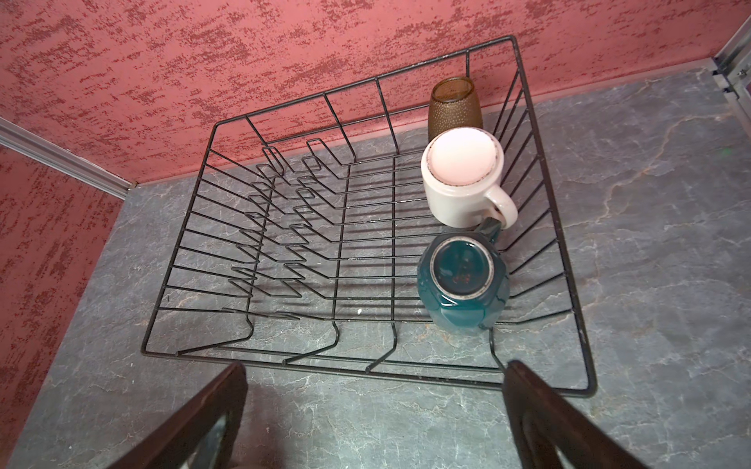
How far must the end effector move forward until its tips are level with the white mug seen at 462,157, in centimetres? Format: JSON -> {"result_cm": 21.2}
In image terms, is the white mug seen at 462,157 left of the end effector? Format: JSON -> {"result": false}
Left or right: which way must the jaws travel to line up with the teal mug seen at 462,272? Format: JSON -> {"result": "right"}
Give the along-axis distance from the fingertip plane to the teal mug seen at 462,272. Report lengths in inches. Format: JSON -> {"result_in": 4.1}
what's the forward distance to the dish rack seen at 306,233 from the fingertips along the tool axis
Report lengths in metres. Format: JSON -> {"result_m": 0.325}
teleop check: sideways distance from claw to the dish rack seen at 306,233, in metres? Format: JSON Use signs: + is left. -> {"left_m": 0.102}
